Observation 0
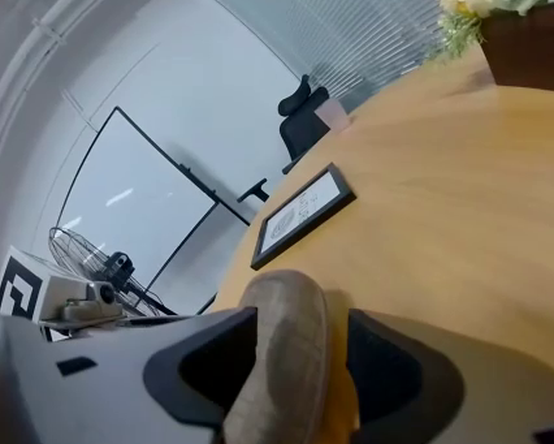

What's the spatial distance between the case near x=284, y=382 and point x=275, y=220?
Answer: 12.6 inches
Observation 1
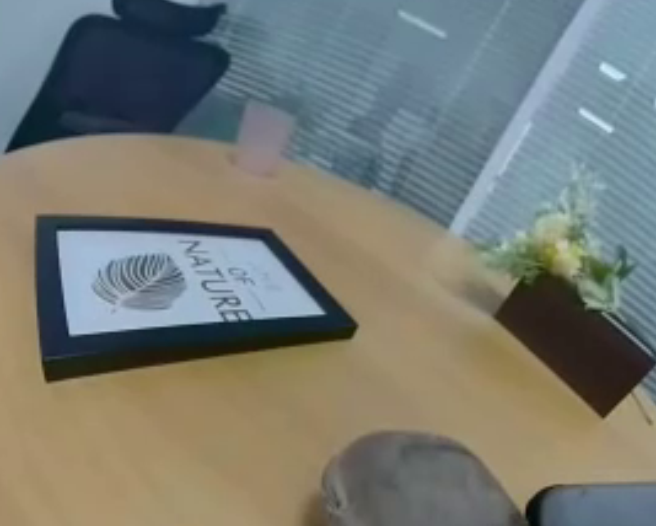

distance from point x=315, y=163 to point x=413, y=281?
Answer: 26.1 inches
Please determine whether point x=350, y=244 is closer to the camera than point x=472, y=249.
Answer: Yep
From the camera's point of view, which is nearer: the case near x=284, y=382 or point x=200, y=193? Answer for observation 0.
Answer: The case near x=284, y=382
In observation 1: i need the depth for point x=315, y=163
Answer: 40.4 inches
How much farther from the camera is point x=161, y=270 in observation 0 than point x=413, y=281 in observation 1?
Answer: 32.8 inches
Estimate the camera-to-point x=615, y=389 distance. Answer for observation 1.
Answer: 12.8 inches
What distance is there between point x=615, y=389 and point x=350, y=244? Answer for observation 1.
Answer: 14.4 inches
